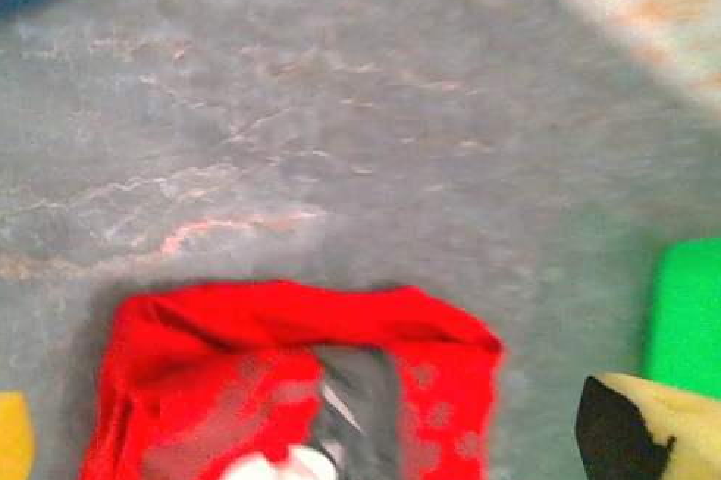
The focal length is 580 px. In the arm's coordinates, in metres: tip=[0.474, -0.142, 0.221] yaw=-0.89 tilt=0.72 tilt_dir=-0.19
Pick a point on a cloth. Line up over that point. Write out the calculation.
Cloth: pixel (276, 411)
Going straight down, the gripper lands at: (57, 267)
Offset right in the image ≈ 0.092 m
Offset up in the image ≈ -0.074 m
Image right, in the arm's axes = (cos(yaw), sin(yaw)) = (cos(-0.89), sin(-0.89)) = (0.629, -0.777)
Image up, in the arm's axes = (-sin(yaw), cos(yaw)) = (0.777, 0.629)
Move = offset right * image right + offset up * image up = 0.092 * (0.629, -0.777) + (-0.074) * (0.777, 0.629) = (0.000, -0.118) m
Target = tip + move = (0.474, -0.142) + (0.000, -0.118) = (0.474, -0.260) m
Distance to move = sqrt(0.000^2 + (-0.118)^2) = 0.118 m
Lined up before the move (within 0.02 m)? 0.118 >= 0.02, so no
